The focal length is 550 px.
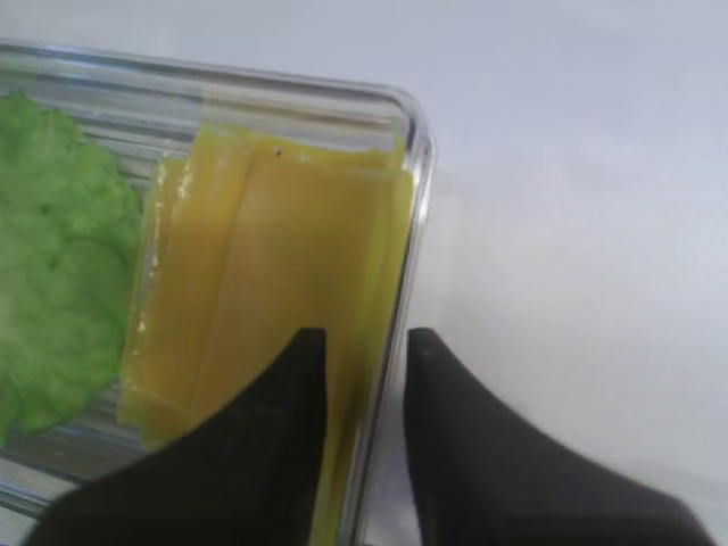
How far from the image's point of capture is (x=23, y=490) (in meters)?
0.201

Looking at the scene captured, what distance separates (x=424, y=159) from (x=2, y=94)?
144 millimetres

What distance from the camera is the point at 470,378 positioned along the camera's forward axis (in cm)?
9.4

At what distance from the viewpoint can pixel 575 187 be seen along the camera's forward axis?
17.9cm

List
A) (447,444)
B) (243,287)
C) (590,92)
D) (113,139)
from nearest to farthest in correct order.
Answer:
(447,444) → (243,287) → (590,92) → (113,139)

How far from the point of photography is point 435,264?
0.616ft

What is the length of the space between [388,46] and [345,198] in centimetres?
7.4

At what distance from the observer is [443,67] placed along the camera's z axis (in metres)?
0.188

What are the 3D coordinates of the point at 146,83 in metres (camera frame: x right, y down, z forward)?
(-0.082, -0.064, 0.208)

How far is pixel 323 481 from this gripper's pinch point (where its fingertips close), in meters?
0.036

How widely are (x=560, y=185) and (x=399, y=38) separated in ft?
0.243

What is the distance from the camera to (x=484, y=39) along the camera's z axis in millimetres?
186

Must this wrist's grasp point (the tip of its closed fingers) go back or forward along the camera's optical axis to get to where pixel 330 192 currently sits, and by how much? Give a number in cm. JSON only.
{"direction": "forward", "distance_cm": 3.1}

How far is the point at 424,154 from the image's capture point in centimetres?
18.8

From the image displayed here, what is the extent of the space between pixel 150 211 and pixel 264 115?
4.9cm

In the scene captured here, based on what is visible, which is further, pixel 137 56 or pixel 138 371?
pixel 137 56

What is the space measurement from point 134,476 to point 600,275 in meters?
0.153

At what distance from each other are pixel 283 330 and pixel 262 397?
0.069 meters

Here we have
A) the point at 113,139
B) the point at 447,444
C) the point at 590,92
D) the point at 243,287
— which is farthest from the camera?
the point at 113,139

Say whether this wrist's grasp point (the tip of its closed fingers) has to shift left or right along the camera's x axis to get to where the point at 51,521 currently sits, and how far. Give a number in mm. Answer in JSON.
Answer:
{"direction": "left", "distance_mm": 29}

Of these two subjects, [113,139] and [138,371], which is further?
[113,139]

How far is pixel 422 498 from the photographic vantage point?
0.098 metres

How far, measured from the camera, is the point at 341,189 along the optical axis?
0.149 m

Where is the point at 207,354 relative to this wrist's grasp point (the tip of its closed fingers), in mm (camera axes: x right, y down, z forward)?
(-46, -4, 43)

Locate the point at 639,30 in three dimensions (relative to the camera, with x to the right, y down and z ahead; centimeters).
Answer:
(8.6, -7.1, 17.6)

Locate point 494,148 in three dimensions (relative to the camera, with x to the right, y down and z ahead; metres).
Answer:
(0.042, -0.036, 0.184)
